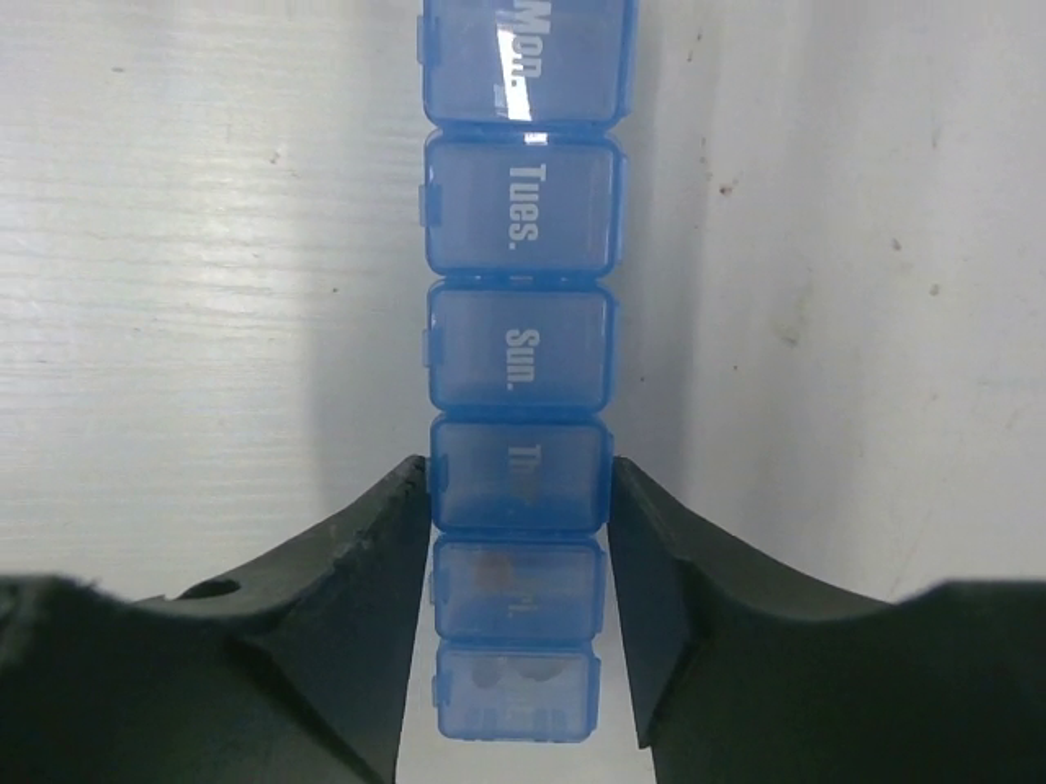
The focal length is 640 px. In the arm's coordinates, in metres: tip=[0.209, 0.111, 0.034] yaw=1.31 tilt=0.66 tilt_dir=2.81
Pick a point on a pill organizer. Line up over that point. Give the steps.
Pill organizer: at (492, 693)
Spot straight below the gripper: (519, 471)
Error right in the image ≈ -0.006 m
Error up in the image ≈ -0.047 m
Image right, in the arm's axes = (cos(yaw), sin(yaw)) = (cos(1.31), sin(1.31)) = (0.258, 0.966)
Image up, in the arm's axes = (-sin(yaw), cos(yaw)) = (-0.966, 0.258)
Move = error right × image right + error up × image up = -0.006 × (0.258, 0.966) + (-0.047) × (-0.966, 0.258) = (0.044, -0.018) m
New position = tip + move = (0.209, 0.111) + (0.044, -0.018) = (0.253, 0.093) m
Length of the move = √(0.044² + (-0.018)²) = 0.048 m
Lined up before the move (within 0.02 m)? 0.048 ≥ 0.02, so no
